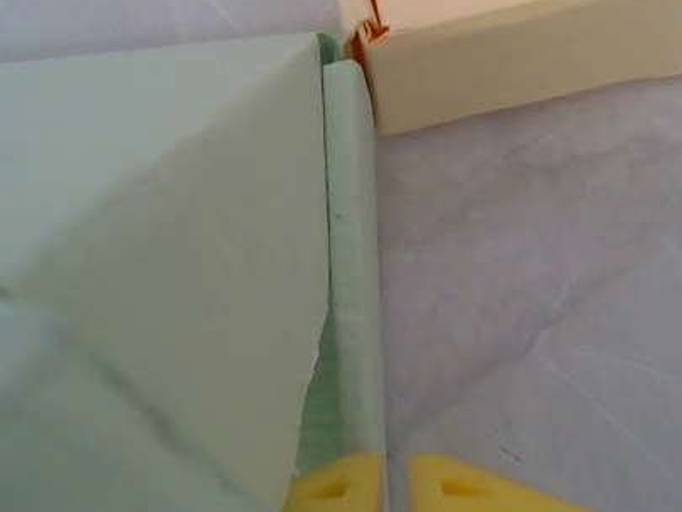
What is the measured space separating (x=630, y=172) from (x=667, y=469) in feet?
0.21

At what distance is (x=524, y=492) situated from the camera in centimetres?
7.6

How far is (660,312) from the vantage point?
138 millimetres

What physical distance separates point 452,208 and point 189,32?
8.2 centimetres

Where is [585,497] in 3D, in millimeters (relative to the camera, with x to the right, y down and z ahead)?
(50, 49, 132)

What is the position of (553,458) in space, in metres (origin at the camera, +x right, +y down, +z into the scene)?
(0.044, 0.042, 0.135)

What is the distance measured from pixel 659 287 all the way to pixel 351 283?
0.07m

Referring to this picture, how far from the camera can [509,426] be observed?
0.14 m

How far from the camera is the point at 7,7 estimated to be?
0.592 feet

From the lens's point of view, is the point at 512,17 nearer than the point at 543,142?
Yes

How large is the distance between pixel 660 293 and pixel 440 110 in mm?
62

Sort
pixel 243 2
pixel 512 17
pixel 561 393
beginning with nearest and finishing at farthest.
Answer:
pixel 512 17 → pixel 561 393 → pixel 243 2

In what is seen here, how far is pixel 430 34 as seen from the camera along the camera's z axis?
0.11 meters

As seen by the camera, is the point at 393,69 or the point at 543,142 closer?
the point at 393,69

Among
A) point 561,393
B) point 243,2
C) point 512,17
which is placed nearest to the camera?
point 512,17

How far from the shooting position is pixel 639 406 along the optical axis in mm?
135

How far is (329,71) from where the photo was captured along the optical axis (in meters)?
0.12

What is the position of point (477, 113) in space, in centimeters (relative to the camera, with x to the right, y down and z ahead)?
(3.1, -3.2, 14.6)

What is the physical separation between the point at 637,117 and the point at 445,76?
5.2 centimetres

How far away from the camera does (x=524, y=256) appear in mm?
145

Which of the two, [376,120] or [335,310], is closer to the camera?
[335,310]

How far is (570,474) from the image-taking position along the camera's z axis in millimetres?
134

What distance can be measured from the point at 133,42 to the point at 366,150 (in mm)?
80
